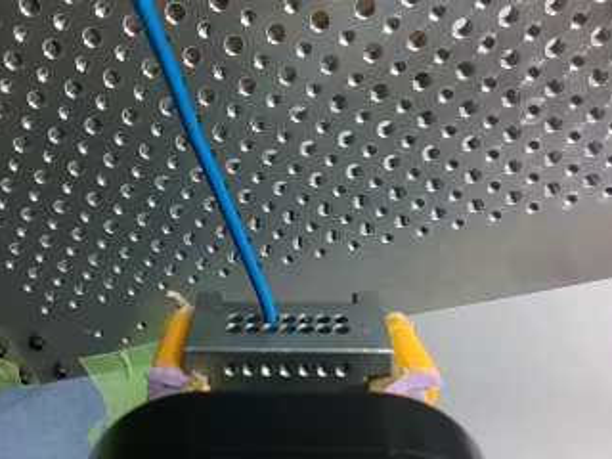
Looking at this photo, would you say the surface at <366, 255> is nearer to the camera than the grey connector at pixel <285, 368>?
no

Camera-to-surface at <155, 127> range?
approx. 28.4 cm

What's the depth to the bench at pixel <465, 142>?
approx. 28.7 cm

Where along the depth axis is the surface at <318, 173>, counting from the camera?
approx. 29.6 cm

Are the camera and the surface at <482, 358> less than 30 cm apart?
no

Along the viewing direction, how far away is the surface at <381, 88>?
approx. 26.9 cm

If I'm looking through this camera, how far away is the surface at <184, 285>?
approx. 34.0 cm

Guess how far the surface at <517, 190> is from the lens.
approx. 30.2 cm

